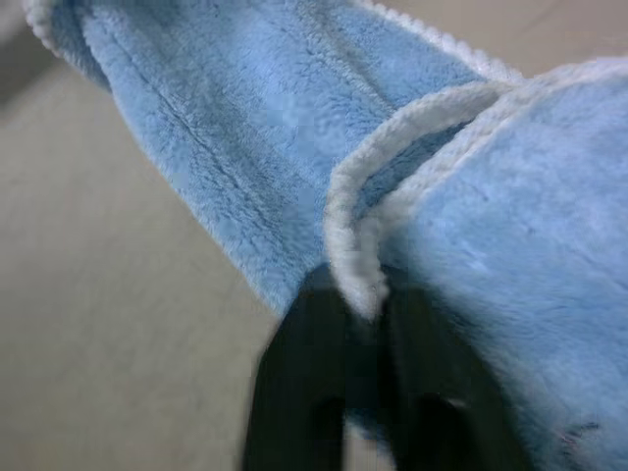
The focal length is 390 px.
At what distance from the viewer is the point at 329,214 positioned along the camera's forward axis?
8.3cm

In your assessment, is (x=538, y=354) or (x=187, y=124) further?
(x=187, y=124)

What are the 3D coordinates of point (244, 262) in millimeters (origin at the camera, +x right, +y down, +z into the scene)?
(-16, 6, 95)

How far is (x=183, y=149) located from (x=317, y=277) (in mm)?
53

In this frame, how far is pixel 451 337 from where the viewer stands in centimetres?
6.9

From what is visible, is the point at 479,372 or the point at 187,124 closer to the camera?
the point at 479,372

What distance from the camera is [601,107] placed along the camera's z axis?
2.92 inches

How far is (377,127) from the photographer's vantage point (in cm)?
10.0

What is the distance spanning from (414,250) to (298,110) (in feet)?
0.169

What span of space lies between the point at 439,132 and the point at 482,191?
0.067 ft

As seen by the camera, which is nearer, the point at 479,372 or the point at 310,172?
the point at 479,372

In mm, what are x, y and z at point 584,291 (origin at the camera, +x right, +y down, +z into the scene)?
(52, 10, 72)

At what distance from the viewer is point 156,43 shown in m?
0.117

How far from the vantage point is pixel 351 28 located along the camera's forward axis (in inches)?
4.74

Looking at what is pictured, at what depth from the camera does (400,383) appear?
0.203 feet

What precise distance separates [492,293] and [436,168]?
0.097ft

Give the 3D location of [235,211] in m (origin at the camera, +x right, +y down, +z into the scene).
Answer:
(-0.019, -0.006, 0.098)

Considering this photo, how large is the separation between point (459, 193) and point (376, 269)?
0.079 feet

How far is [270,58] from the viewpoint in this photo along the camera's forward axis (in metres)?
0.116

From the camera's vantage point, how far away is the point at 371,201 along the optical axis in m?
0.091
